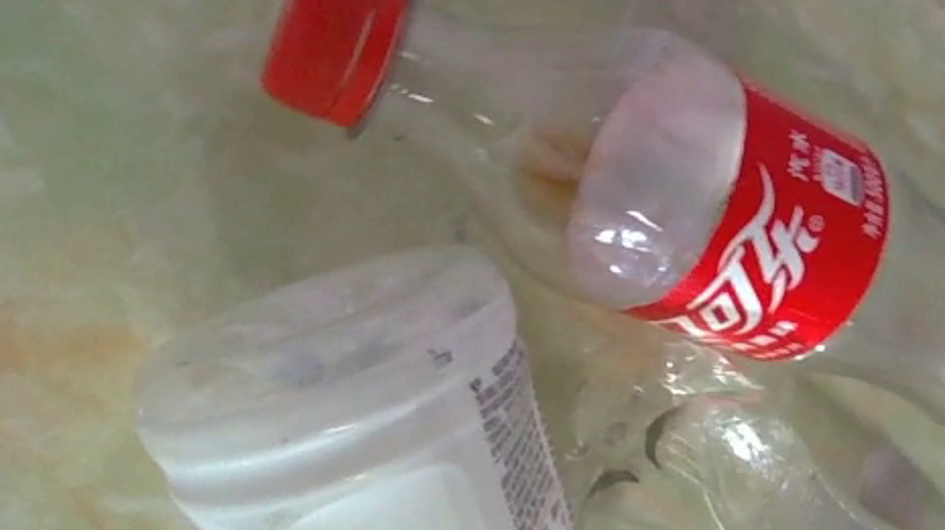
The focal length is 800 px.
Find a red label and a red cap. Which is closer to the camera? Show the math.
Red label: at (783, 273), depth: about 16.6 cm
Red cap: at (336, 35), depth: about 13.4 cm
Compare the depths: 13.4 < 16.6
Answer: red cap
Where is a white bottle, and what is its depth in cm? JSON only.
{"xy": [346, 439], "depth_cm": 11.8}
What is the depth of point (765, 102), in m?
0.165
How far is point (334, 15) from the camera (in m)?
0.134
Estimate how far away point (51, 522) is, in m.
0.158
